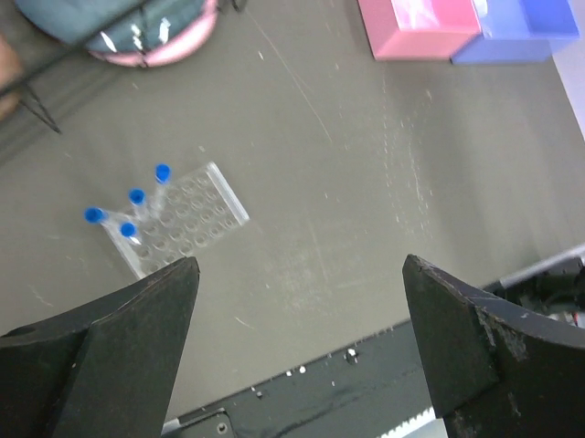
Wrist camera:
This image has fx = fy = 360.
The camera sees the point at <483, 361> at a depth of 0.084m.
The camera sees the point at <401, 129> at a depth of 0.537m.
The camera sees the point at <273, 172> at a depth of 0.460m.
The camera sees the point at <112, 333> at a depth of 0.083m.
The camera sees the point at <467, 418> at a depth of 0.092m.
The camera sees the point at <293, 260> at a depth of 0.447m.
